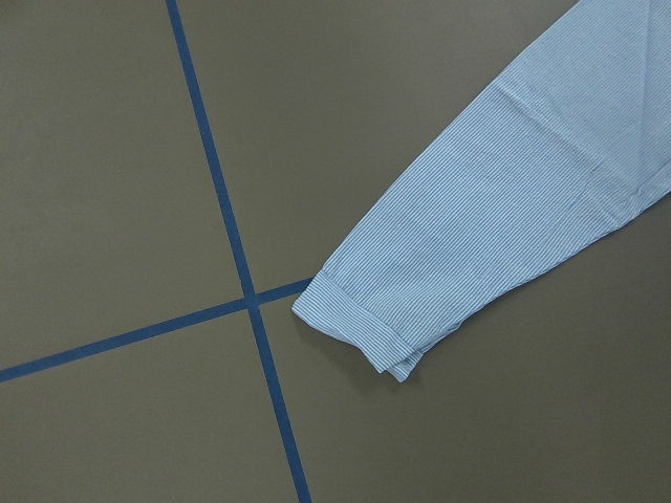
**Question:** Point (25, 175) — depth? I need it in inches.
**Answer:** It's roughly 17.8 inches from the lens.

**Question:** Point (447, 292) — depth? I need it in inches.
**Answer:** It's roughly 16.7 inches from the lens.

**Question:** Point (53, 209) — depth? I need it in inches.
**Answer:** It's roughly 17.6 inches from the lens.

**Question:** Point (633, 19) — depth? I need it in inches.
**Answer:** It's roughly 18.9 inches from the lens.

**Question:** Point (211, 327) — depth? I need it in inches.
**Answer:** It's roughly 16.8 inches from the lens.

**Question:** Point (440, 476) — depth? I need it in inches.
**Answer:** It's roughly 16.0 inches from the lens.

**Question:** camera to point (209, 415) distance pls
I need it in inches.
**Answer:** The camera is 16.3 inches from point (209, 415).

